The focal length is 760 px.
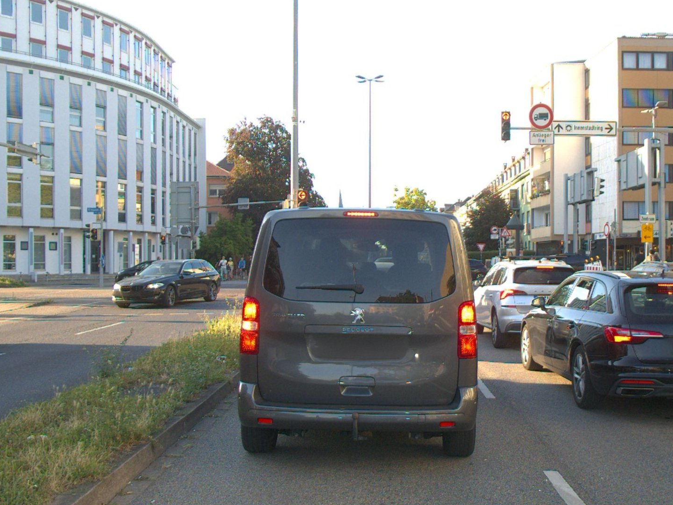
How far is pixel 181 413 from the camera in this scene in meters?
6.94

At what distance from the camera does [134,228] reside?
2674 inches

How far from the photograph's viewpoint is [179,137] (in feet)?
260

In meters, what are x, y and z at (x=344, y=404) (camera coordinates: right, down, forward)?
(0.06, 1.04, 5.41)

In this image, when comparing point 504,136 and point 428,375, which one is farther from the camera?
point 504,136

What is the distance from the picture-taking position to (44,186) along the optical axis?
6492 centimetres

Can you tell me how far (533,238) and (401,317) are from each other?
68.8 meters

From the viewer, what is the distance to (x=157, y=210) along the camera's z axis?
72.0 metres

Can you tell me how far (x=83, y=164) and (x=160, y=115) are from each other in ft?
38.5

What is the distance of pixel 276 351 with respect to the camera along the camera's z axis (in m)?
5.52

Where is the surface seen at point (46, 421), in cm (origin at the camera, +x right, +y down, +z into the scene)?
(-236, 132, 636)

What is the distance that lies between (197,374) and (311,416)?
2982mm

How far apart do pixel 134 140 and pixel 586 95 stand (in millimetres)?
39985

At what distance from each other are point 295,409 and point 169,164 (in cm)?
7229

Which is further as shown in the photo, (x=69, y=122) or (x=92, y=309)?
(x=69, y=122)

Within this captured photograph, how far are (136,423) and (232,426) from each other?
55.5 inches

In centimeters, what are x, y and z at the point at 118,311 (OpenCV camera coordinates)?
(-661, 172, 2355)

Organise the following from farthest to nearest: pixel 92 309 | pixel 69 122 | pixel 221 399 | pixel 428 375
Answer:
pixel 69 122, pixel 92 309, pixel 221 399, pixel 428 375

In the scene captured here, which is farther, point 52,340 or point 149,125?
point 149,125

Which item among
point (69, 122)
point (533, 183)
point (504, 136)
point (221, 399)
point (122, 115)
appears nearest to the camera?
point (221, 399)

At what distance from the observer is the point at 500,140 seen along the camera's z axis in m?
22.1

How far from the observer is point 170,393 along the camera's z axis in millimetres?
7462

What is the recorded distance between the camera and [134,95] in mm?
68201
